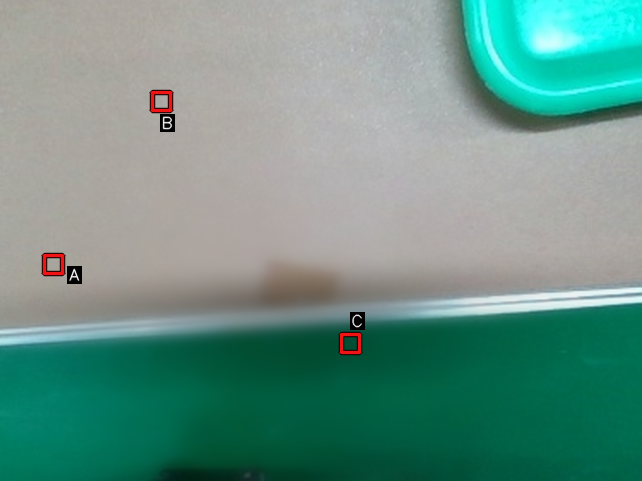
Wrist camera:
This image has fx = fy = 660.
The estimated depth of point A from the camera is 27 cm.
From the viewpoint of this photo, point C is 19 cm away.
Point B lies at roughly 26 cm from the camera.
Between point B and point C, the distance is 13 cm.
